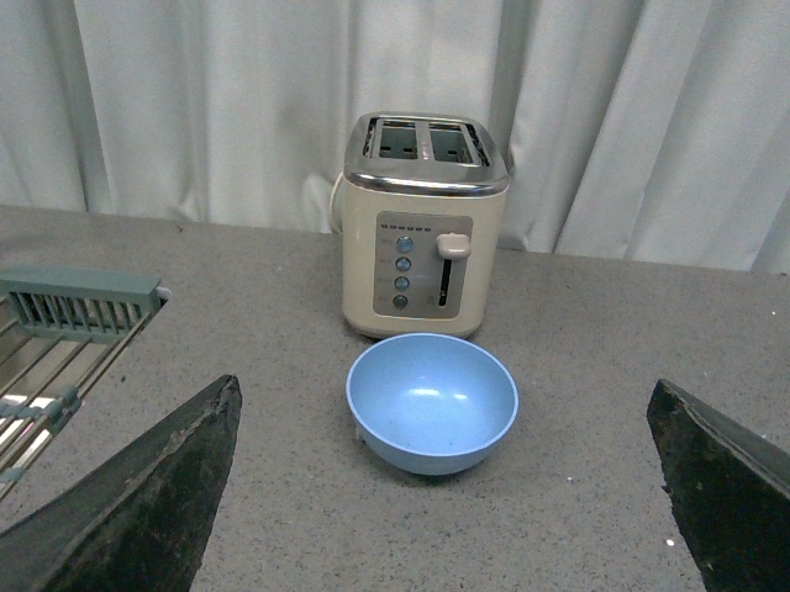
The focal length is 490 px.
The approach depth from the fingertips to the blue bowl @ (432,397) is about 266 millimetres.
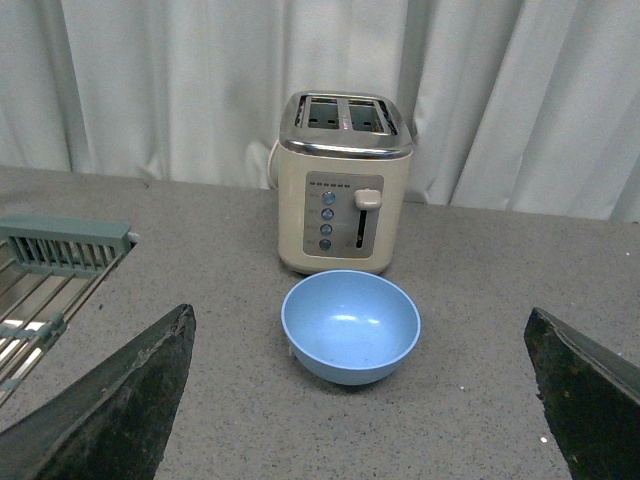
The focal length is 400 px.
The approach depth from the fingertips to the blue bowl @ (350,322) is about 266 millimetres.
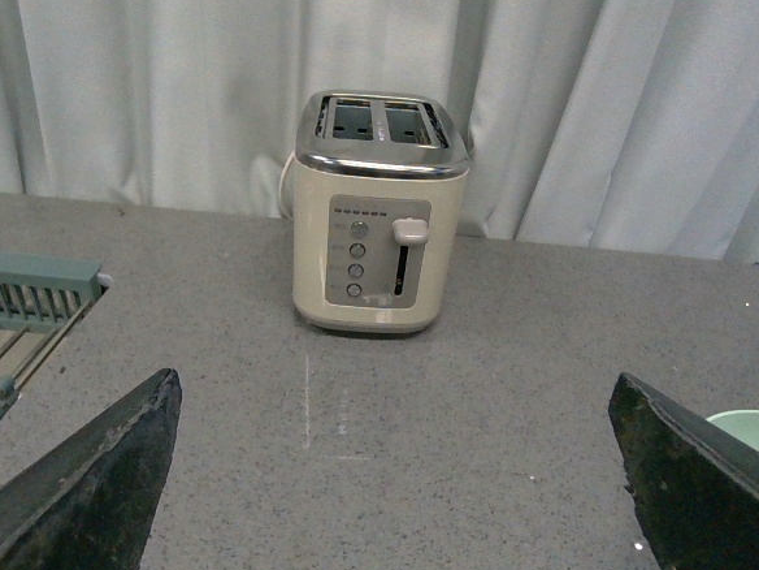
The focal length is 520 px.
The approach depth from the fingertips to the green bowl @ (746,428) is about 195 millimetres.
